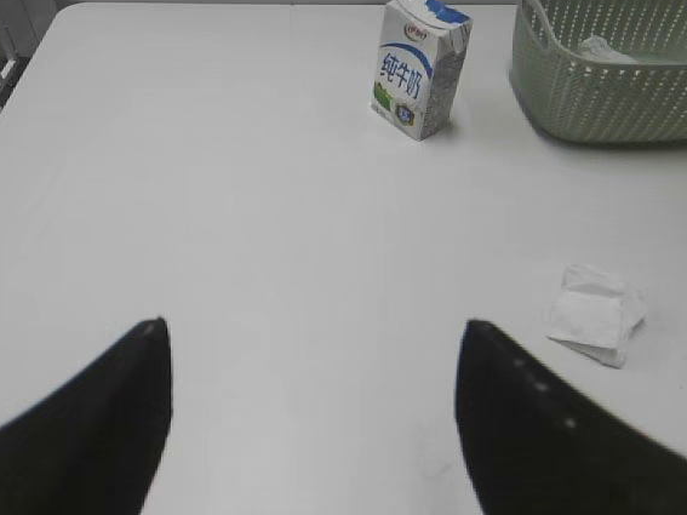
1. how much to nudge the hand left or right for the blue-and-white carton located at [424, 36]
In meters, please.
right by 0.089
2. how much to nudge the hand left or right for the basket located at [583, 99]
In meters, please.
right by 0.215
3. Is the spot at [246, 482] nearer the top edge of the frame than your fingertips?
no
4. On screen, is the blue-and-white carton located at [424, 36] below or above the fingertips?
above
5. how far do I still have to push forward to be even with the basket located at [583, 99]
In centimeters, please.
36.8
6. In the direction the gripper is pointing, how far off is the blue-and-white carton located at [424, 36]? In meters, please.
0.377
